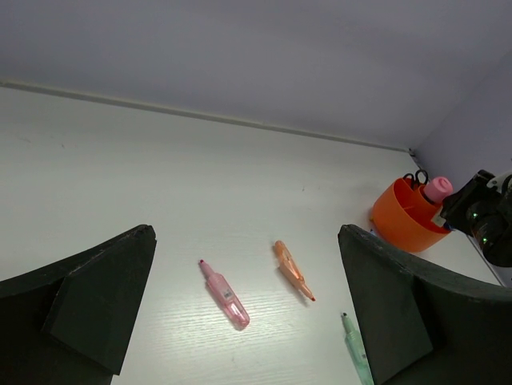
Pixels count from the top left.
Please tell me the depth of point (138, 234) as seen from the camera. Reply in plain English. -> The range from the camera to point (138, 234) is 5.2 inches.
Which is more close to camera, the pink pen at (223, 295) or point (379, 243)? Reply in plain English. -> The pink pen at (223, 295) and point (379, 243) differ in depth, and the closer of them is point (379, 243).
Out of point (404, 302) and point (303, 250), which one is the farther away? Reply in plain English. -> Seen from the camera, of point (404, 302) and point (303, 250) the further one is point (303, 250).
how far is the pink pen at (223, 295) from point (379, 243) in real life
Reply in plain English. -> Straight-line distance, point (379, 243) to the pink pen at (223, 295): 14.7 inches.
